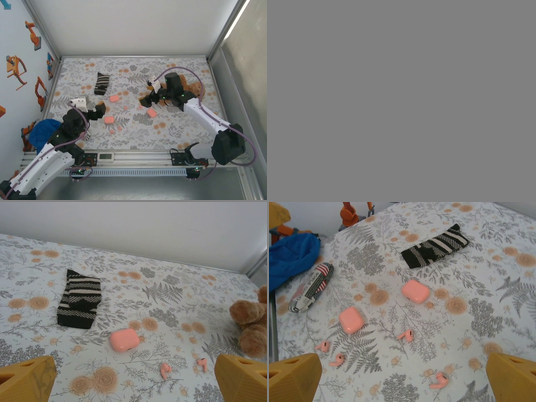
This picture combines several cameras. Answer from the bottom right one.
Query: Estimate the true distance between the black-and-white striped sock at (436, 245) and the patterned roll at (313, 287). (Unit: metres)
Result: 0.33
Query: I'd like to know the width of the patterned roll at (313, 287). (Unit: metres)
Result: 0.04
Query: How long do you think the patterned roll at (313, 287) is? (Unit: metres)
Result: 0.16
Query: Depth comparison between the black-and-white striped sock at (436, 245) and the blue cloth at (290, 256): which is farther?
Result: blue cloth
